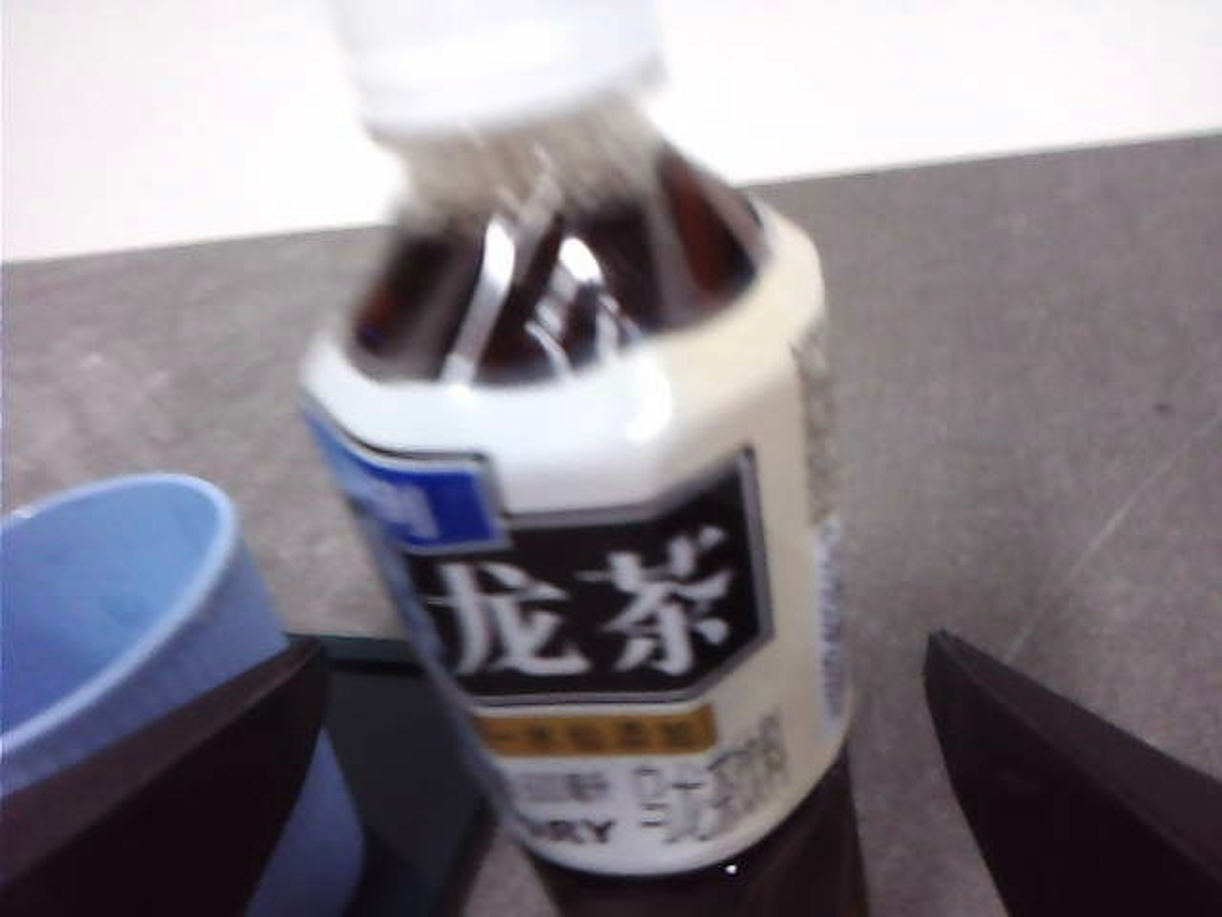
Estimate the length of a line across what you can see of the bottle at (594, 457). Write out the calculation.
Real span ≈ 6.0 cm
Opposite edges: (335, 475), (829, 442)
Span in the image = √((829 - 335)² + (475 - 442)²) = 495 px
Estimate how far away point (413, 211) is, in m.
0.096
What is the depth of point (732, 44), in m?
0.543
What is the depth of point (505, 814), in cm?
13.7
